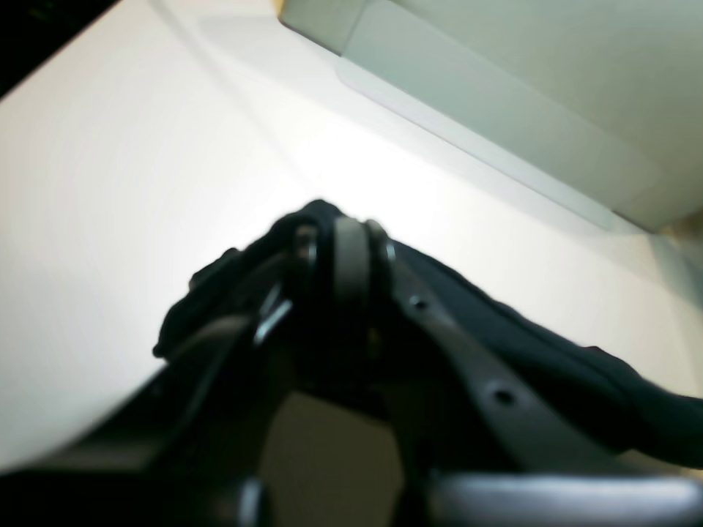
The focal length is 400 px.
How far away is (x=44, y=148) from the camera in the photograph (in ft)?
1.15

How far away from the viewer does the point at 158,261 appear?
1.116ft

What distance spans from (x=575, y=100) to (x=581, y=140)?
67 millimetres

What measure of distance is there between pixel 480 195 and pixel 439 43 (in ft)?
0.78

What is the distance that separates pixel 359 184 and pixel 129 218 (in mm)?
259

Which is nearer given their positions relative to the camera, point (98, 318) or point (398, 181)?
point (98, 318)

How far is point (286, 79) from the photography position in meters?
0.55

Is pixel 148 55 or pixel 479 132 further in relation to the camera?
pixel 479 132

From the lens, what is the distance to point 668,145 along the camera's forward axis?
0.62 meters

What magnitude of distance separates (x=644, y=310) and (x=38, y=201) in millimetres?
765

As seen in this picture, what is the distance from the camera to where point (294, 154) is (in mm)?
477

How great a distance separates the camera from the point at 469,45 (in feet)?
1.94

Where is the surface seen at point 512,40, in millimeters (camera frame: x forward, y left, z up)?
(571, -226, 314)

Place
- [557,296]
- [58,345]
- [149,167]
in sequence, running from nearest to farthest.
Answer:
[58,345] → [149,167] → [557,296]

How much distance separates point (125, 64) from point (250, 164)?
18.8cm

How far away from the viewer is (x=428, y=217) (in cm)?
51.0

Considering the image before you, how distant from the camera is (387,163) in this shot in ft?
1.76

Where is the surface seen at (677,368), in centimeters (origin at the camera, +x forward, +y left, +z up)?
(57.2, -45.8, -14.8)

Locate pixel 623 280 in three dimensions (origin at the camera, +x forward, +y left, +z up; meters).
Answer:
(0.621, -0.414, -0.026)

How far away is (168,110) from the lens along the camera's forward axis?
0.43m

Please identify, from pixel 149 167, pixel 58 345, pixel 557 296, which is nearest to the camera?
pixel 58 345

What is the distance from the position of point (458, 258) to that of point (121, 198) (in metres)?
0.37

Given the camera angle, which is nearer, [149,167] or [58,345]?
[58,345]
